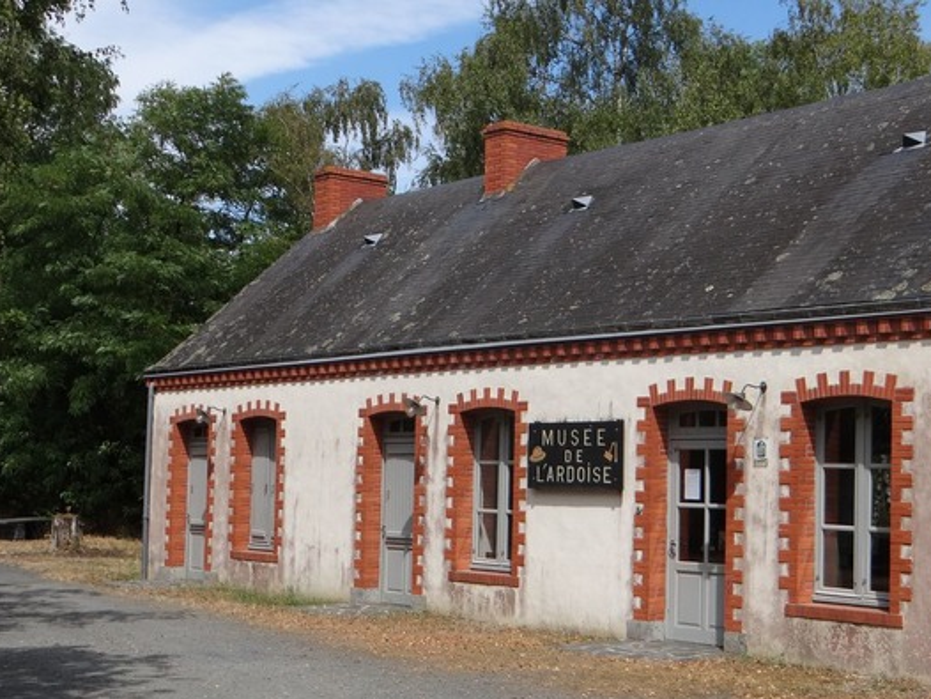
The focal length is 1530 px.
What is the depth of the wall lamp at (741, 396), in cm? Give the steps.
Edges: (727, 404), (767, 382)
Real span ≈ 43.4 cm
Span in the image = √((767 - 727)² + (404 - 382)²) = 46 px
Distance from the camera = focal length · real span / span in the image = 1530 · 43.4 / 46 = 1443.5 cm
